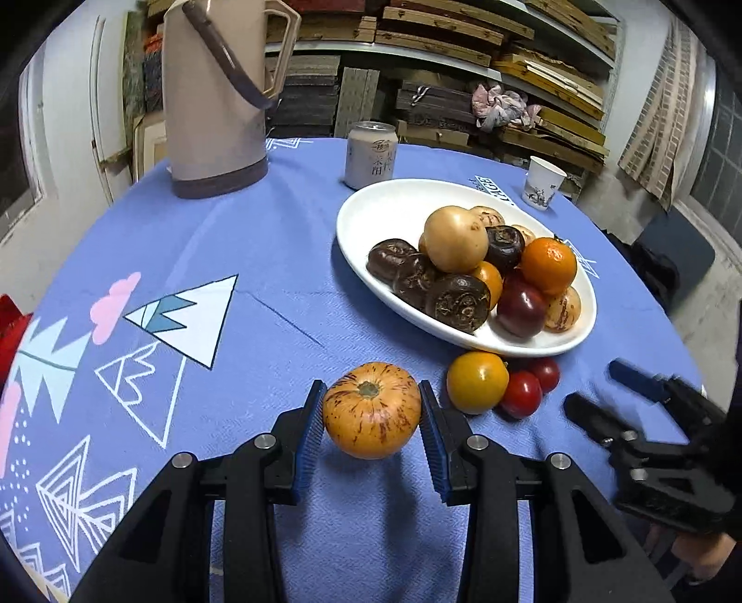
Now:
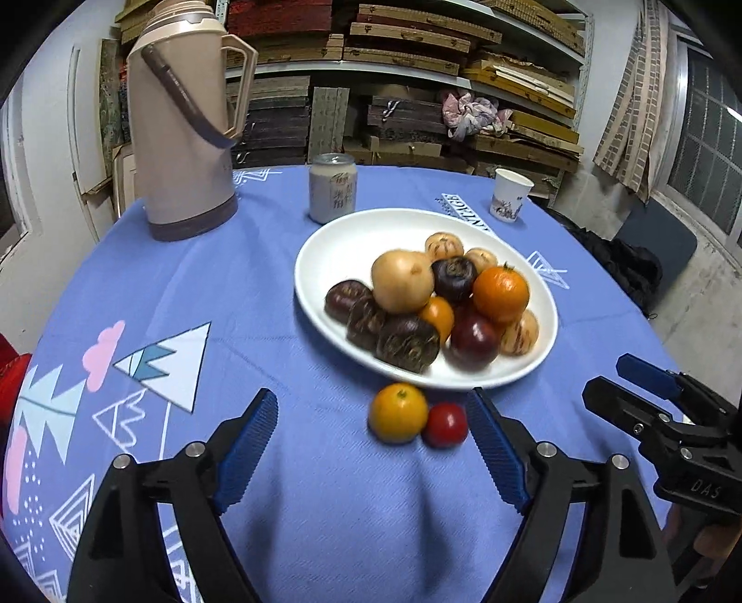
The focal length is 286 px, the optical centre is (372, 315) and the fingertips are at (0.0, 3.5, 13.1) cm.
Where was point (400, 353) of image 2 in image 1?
[452, 312]
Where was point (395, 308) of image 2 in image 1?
[449, 264]
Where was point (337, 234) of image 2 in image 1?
[381, 195]
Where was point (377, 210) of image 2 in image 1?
[417, 180]
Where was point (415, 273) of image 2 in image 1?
[473, 230]
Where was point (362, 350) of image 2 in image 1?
[411, 307]
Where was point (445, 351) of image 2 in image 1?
[491, 318]
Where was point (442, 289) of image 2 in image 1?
[491, 254]
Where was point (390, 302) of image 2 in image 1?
[446, 256]
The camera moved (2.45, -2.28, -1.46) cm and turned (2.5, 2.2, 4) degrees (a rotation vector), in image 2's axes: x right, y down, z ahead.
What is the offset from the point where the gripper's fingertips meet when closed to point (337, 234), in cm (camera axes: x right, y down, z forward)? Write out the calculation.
Match in image 1: (381, 195)
Lens distortion: too large to triangulate
Estimated depth ≈ 30.5 cm
Right of the camera ≈ -3.8 cm
Down from the camera ≈ -9.0 cm
From the fingertips = (right, down, depth) − fingertips = (-3.8, -9.0, 30.5) − (0.0, 3.5, 13.1) = (-3.8, -12.5, 17.4) cm
Would the fingertips close on that exact spot? no
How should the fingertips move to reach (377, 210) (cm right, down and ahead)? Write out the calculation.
Match in image 1: (417, 180)
Lens distortion: too large to triangulate
Estimated depth ≈ 33.6 cm
Right of the camera ≈ 0.6 cm
Down from the camera ≈ -13.0 cm
From the fingertips = (right, down, depth) − fingertips = (0.6, -13.0, 33.6) − (0.0, 3.5, 13.1) = (0.6, -16.5, 20.5) cm
Would the fingertips close on that exact spot? no
